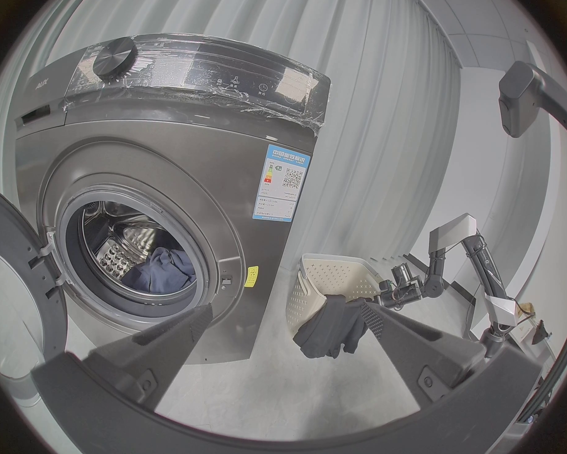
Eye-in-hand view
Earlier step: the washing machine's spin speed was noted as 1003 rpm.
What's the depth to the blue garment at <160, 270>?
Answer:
39.4 cm
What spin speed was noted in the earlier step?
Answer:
The spin speed noted was 1003 rpm.
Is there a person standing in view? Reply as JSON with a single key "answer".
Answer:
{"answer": "no"}
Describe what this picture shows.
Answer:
A wide-angle view past an open gripper shows a grey front-loading washing machine with its door open and a dark blue cloth inside, next to a cream basket with a dark cloth hanging over its edge and another robot arm.
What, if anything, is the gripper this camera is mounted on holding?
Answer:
The gripper is open and isn't holding anything.
